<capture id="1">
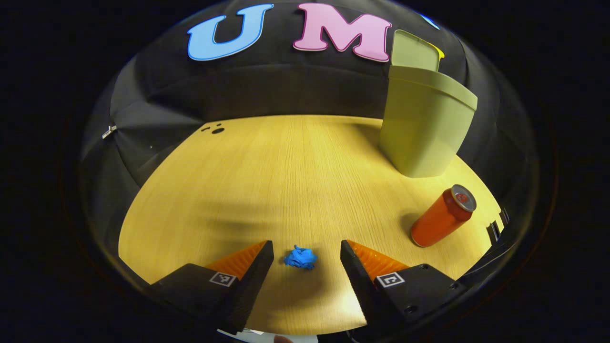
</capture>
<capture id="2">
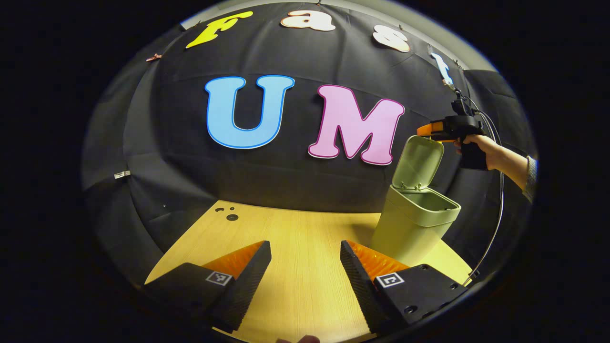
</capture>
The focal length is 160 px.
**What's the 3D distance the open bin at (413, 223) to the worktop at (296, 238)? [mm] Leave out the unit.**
405

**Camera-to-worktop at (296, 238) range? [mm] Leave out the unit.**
526

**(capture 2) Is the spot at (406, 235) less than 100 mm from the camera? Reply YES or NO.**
NO.

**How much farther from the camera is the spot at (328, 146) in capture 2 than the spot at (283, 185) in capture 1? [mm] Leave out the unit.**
260

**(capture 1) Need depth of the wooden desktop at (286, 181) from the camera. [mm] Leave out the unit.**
290

